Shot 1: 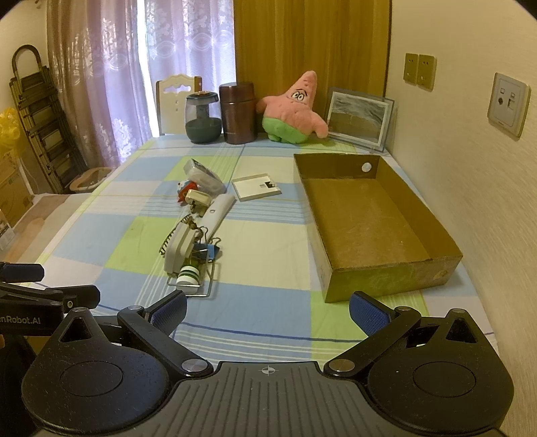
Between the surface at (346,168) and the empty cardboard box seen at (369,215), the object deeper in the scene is the surface at (346,168).
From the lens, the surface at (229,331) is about 28.8 centimeters away.
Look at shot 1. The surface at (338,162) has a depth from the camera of 53.7 centimeters.
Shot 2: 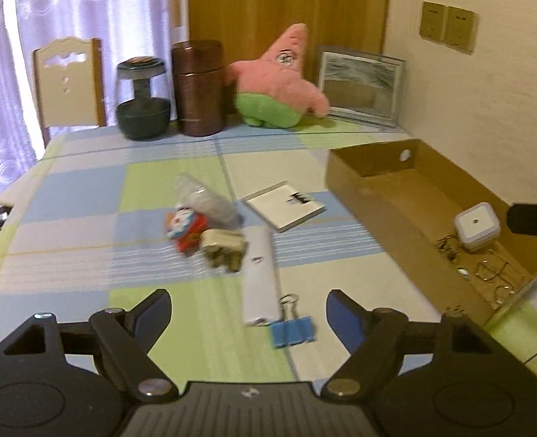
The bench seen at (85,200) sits 44.7 centimeters from the camera.
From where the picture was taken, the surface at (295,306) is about 33.0 centimeters away.
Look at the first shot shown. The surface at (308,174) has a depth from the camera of 55.3 centimeters.
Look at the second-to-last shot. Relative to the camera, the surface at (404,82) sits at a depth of 54.2 centimeters.
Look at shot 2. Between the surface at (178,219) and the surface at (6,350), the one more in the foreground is the surface at (6,350).
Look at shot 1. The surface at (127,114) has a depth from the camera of 152.8 centimeters.
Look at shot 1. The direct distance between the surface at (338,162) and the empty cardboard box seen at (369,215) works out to 15.4 centimeters.
